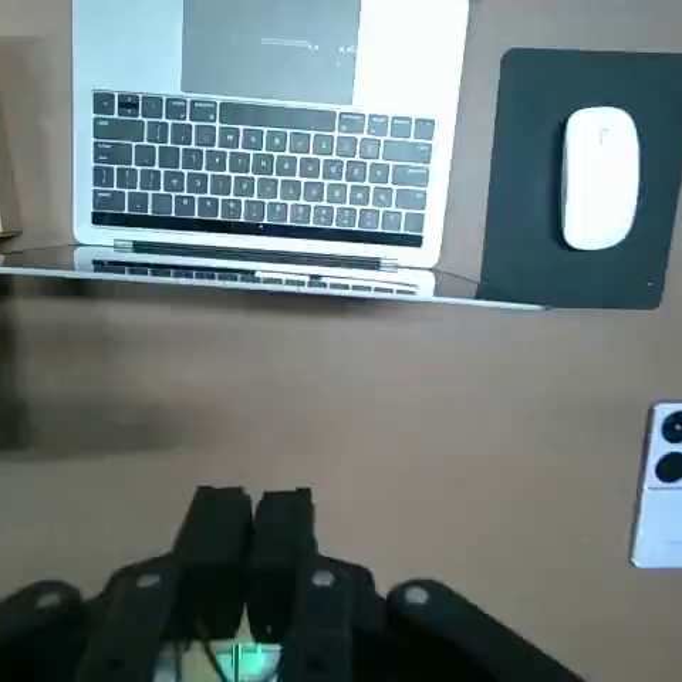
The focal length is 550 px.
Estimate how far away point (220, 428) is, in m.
0.49
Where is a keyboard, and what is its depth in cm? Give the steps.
Pixel: (310, 171)
Endpoints: (93, 157), (429, 180)
Size in the image = sqrt((429 - 93)^2 + (180 - 157)^2) = 337 px
Physical size ≈ 27.2 cm
Depth = focal length * physical size / size in the image = 550 * 27.2 / 337 = 44.4 cm
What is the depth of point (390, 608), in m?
0.10
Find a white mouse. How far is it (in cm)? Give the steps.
Pixel: (601, 159)
Endpoints: (601, 107), (601, 249)
Size in the image = 249 - 107 = 142 px
Physical size ≈ 11.2 cm
Depth = focal length * physical size / size in the image = 550 * 11.2 / 142 = 43.4 cm
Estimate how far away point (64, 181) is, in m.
0.45
